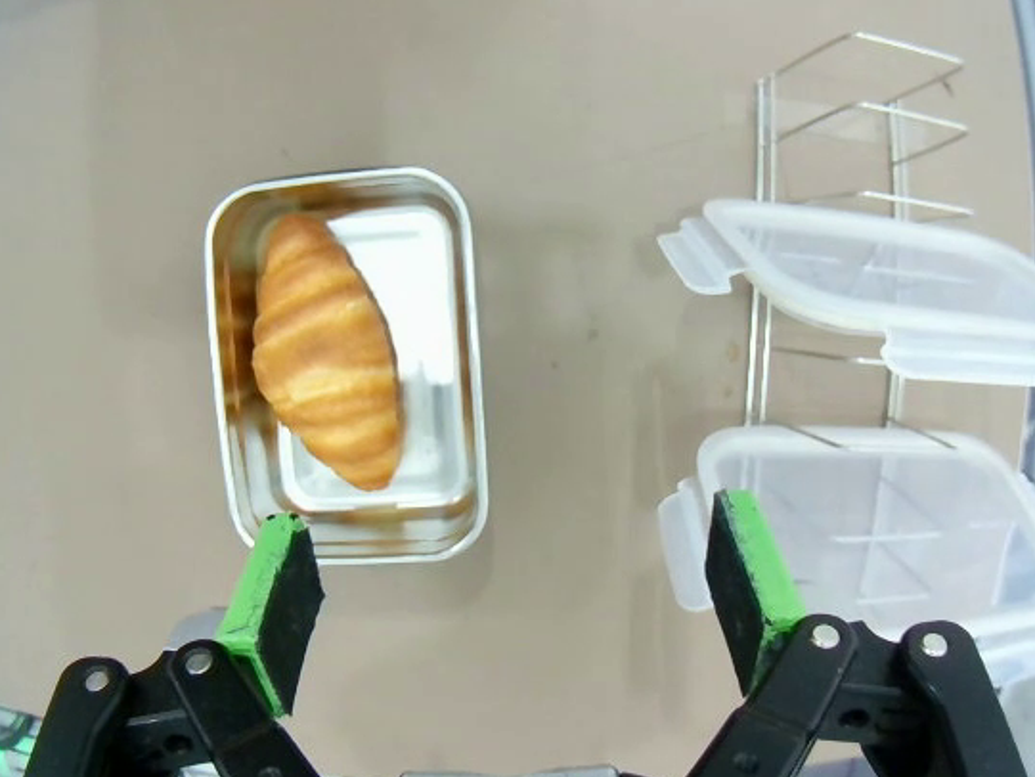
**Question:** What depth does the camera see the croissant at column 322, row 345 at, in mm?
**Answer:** Estimated at 323 millimetres.

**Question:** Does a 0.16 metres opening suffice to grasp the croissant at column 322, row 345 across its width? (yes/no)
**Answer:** yes

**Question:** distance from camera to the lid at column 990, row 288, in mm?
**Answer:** Roughly 259 millimetres.

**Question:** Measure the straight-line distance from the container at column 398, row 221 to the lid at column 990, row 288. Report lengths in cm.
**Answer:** About 29.7 centimetres, straight-line.

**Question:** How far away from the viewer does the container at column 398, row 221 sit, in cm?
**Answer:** About 36.3 centimetres from the camera.

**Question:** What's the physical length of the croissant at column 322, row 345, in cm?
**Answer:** Somewhere around 13.6 centimetres.

